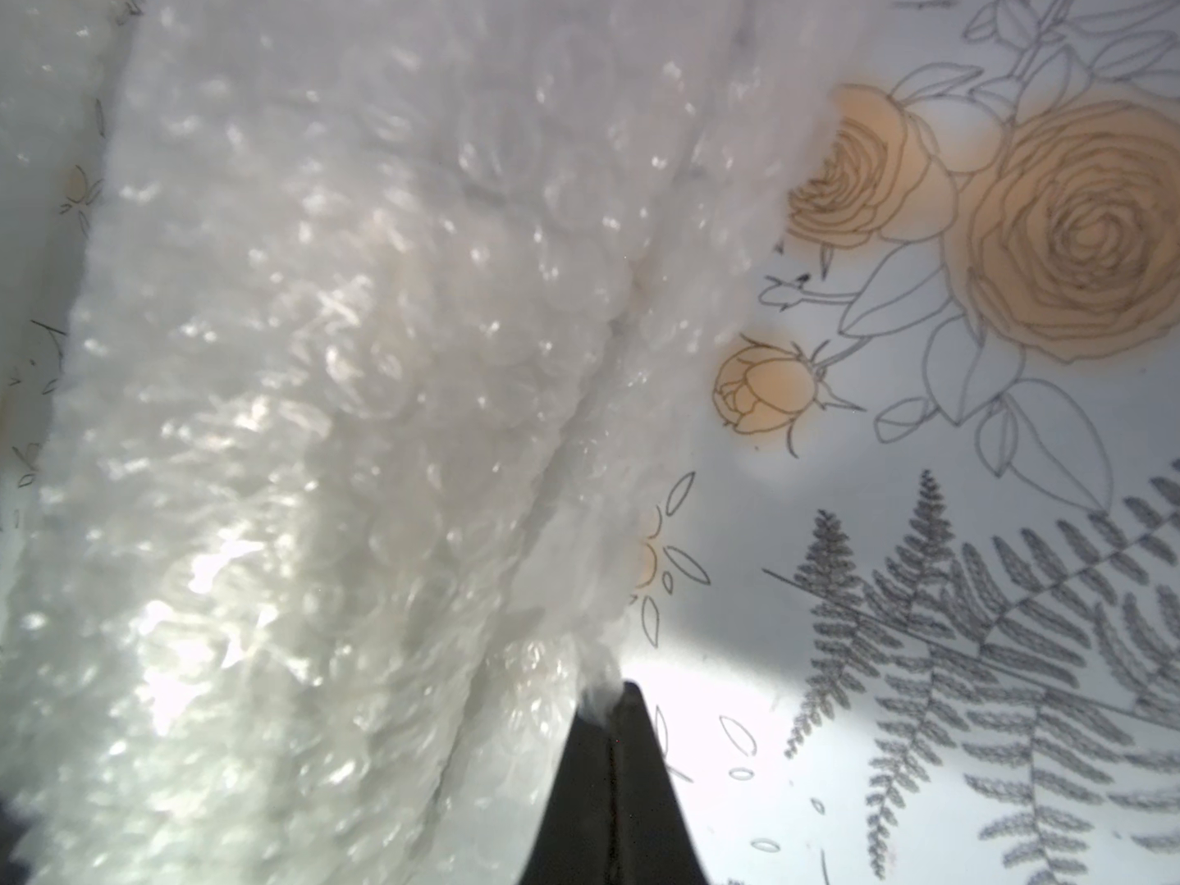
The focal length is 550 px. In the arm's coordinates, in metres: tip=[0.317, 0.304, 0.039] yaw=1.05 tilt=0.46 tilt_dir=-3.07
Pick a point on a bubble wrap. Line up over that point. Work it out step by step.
Bubble wrap: at (309, 717)
Where the gripper would land: (638, 643)
Offset right in the picture ~ -0.027 m
Offset up in the picture ~ 0.018 m (measured in the arm's xy plane; from this camera angle, the point appears below the landing spot)
Picture right, in the arm's axes = (cos(yaw), sin(yaw)) = (cos(1.05), sin(1.05)) = (0.498, 0.867)
Picture up, in the arm's axes = (-sin(yaw), cos(yaw)) = (-0.867, 0.498)
Move = offset right * picture right + offset up * picture up = -0.027 * (0.498, 0.867) + 0.018 * (-0.867, 0.498) = (-0.029, -0.014) m
Goal = tip + move = (0.317, 0.304) + (-0.029, -0.014) = (0.288, 0.290) m
Distance to move = sqrt((-0.029)**2 + (-0.014)**2) = 0.032 m
Lined up before the move (within 0.02 m)? 0.032 >= 0.02, so no
